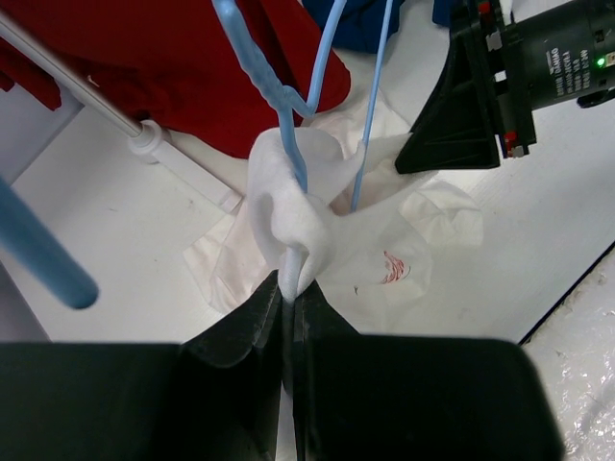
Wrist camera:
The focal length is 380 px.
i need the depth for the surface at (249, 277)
19 in

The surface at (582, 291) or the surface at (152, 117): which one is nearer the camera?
the surface at (582, 291)

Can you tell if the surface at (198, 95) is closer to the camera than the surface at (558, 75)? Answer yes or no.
no

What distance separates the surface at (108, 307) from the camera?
21 in

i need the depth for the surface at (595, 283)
15 in

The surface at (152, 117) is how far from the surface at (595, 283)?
23 in

